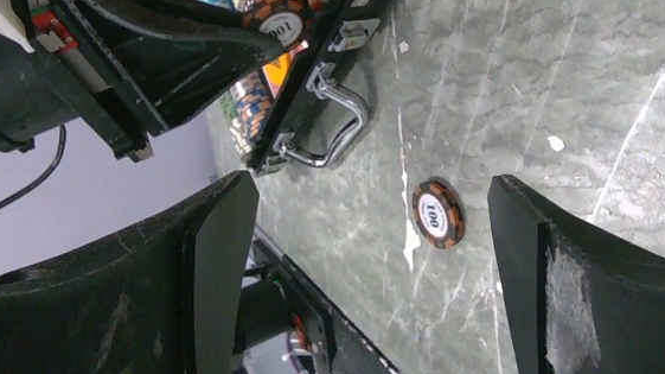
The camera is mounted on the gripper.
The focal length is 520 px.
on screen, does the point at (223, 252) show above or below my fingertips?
Below
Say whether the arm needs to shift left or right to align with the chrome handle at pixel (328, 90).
Left
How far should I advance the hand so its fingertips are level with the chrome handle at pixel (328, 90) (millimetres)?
139 mm
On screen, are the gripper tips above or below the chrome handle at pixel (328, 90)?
Below
